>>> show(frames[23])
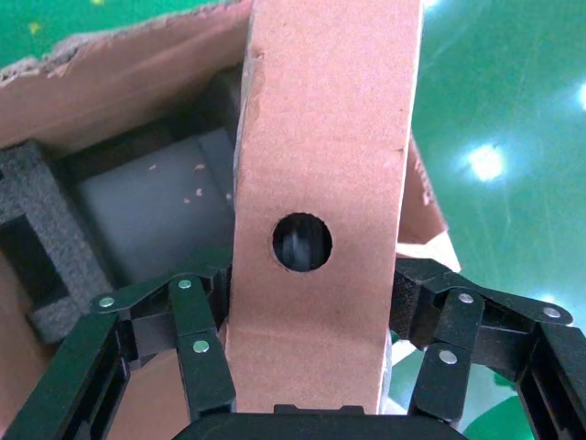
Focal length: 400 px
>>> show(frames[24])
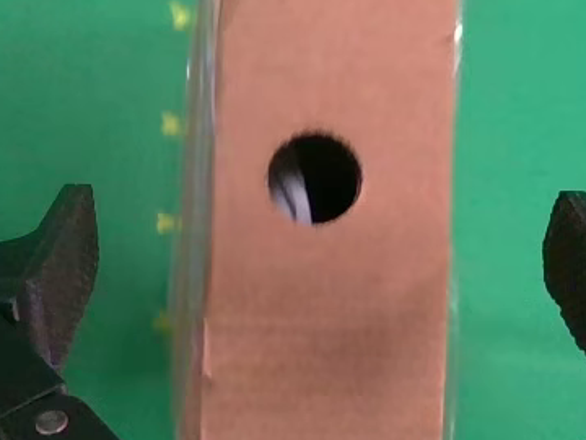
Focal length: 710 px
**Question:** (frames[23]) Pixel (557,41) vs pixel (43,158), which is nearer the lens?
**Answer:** Pixel (43,158), by the look of it.

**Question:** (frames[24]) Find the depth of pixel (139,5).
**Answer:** Maybe 14.2 inches.

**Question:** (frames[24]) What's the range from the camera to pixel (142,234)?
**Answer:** I'd say 14.5 inches.

